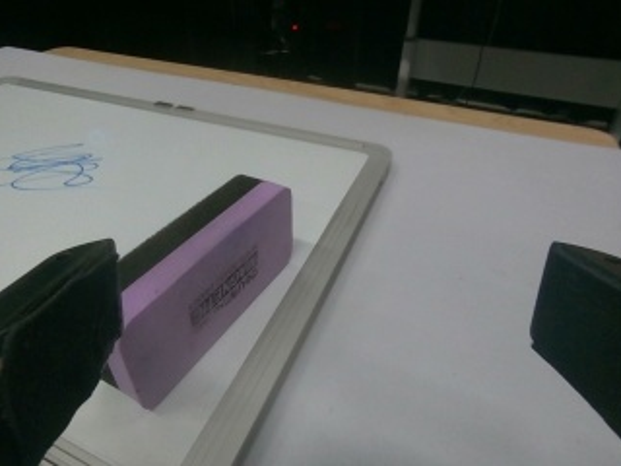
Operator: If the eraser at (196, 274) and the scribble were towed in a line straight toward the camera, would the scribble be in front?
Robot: no
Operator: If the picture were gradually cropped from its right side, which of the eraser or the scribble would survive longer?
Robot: the scribble
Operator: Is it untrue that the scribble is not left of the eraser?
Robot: yes
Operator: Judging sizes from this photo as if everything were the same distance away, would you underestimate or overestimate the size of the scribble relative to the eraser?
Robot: underestimate
